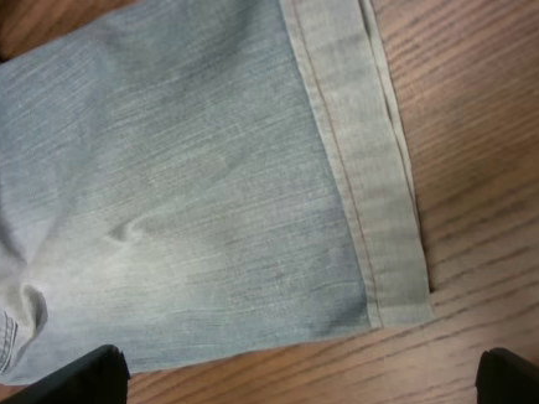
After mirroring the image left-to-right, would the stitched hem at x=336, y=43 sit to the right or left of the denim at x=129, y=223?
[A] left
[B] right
[A] left

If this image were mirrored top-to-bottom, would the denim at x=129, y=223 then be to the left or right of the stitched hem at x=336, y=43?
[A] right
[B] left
[B] left

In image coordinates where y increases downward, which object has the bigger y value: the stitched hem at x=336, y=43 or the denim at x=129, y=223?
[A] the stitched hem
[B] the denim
[B] the denim

